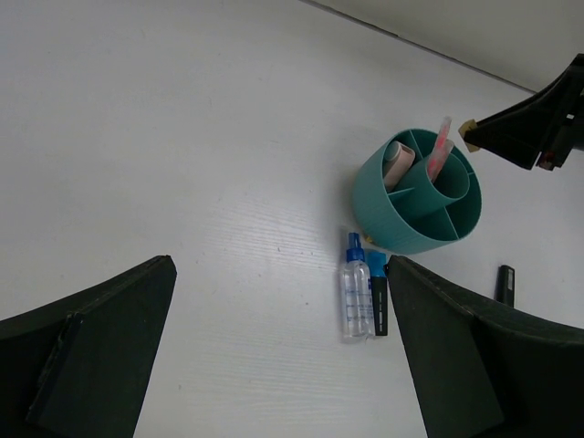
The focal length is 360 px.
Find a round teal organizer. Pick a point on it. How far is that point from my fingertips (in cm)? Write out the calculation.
Where the fingertips would meet: pixel (280, 263), depth ≈ 14.9 cm
Round teal organizer: pixel (418, 218), depth ≈ 45.3 cm
Ahead = object depth - fingertip depth = 45.3 - 14.9 = 30.4 cm
Right of the fingertips ≈ 16.3 cm
Down from the fingertips ≈ -2.4 cm
Distance = sqrt(ahead^2 + right^2 + down^2) = sqrt(30.4^2 + 16.3^2 + (-2.4)^2) = 34.6 cm
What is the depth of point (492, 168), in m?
0.611
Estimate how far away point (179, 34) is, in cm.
47.3
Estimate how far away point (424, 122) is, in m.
0.587
